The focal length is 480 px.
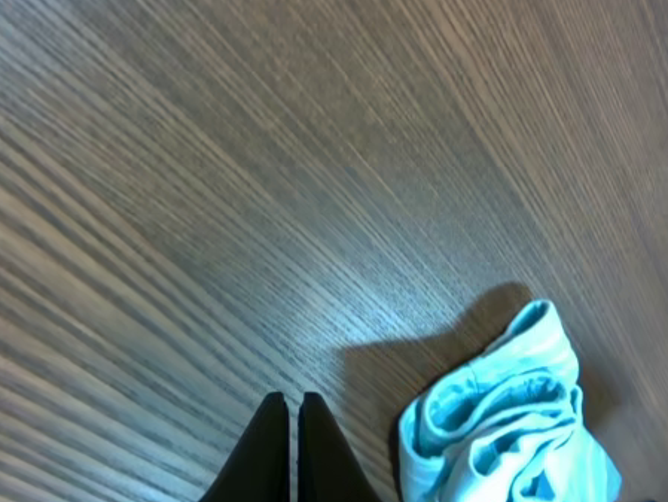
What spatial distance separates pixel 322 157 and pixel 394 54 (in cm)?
4.6

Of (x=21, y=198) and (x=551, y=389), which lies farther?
(x=551, y=389)

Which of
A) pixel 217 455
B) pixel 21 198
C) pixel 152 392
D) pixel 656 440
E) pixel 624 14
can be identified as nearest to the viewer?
pixel 21 198

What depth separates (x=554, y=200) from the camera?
0.790 feet

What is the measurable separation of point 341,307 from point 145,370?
0.08 m

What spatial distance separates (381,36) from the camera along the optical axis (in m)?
0.17

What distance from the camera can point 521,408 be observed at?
0.23m

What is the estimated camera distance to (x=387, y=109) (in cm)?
18.1

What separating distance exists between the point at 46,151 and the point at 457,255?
165 millimetres

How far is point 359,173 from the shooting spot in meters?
0.18

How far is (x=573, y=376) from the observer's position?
248 mm

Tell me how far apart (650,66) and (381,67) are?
0.16 metres

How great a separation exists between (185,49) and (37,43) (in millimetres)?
40

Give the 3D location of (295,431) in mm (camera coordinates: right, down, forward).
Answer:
(-16, 75, 200)

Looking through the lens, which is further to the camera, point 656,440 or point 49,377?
point 656,440

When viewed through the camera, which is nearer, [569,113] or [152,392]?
[152,392]

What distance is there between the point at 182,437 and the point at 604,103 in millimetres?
242

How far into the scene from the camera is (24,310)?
139mm

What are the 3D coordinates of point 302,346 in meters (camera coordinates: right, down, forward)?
(-0.013, 0.038, 0.192)

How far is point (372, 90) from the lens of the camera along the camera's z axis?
0.18 metres

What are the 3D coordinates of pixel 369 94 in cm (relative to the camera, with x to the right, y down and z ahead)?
(1.3, -5.7, 17.6)

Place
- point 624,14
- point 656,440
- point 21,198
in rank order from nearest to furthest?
1. point 21,198
2. point 624,14
3. point 656,440

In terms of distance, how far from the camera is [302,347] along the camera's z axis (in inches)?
7.58
